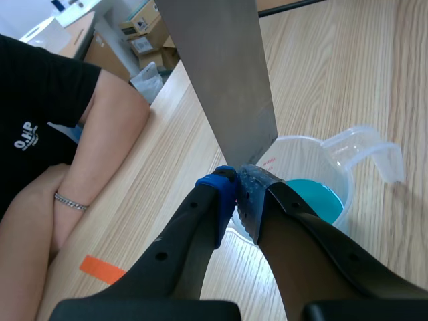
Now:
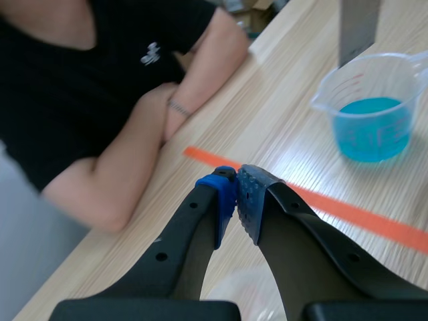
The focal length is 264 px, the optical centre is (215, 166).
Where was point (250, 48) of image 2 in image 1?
[152, 107]
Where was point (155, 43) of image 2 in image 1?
[29, 123]
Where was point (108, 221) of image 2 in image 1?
out of view
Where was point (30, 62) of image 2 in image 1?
out of view
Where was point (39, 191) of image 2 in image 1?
out of view
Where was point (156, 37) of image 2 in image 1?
[30, 115]
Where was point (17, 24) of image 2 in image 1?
out of view
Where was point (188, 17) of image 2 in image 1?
[63, 86]
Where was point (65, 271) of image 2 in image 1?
out of view
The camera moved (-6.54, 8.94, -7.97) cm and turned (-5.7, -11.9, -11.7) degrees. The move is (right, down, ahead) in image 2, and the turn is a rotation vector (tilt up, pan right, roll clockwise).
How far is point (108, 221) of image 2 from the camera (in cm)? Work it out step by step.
Same point in image 1: out of view, so can't triangulate
Estimated depth: about 39.3 cm
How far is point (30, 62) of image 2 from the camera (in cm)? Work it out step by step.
Same point in image 1: out of view, so can't triangulate
Estimated depth: about 41.1 cm
